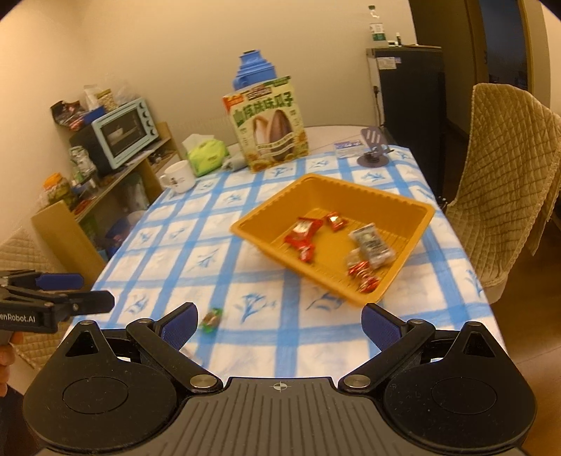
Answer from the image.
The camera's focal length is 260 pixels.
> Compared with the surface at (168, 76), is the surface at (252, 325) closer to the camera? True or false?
true
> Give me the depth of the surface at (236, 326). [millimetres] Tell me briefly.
Somewhere near 364 millimetres.
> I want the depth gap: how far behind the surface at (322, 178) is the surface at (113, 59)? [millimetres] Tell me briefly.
By about 571 millimetres.
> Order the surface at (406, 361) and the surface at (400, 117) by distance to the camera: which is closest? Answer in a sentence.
The surface at (406, 361) is closer to the camera.
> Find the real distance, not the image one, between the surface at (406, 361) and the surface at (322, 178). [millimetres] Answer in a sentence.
My estimate is 463 millimetres.
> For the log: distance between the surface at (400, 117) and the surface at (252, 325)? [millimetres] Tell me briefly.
About 994 millimetres, straight-line.
